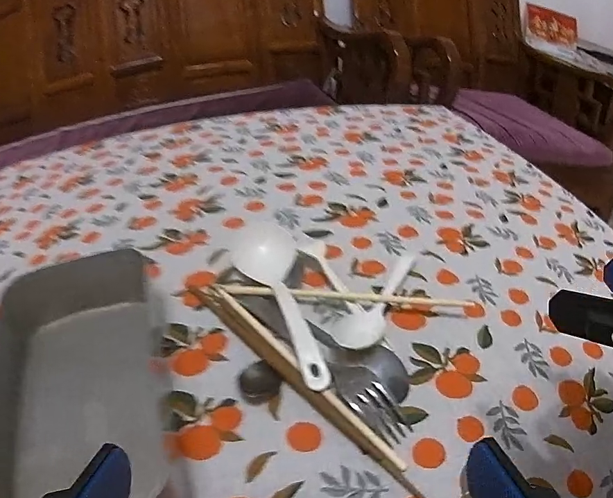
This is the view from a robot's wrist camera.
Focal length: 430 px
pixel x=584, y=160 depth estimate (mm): 1010
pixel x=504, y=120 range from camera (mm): 1068
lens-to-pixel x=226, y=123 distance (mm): 690
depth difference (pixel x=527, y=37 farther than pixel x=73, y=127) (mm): 303
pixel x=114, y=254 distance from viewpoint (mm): 300
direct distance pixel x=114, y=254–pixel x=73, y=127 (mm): 1059
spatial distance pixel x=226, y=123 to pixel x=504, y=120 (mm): 793
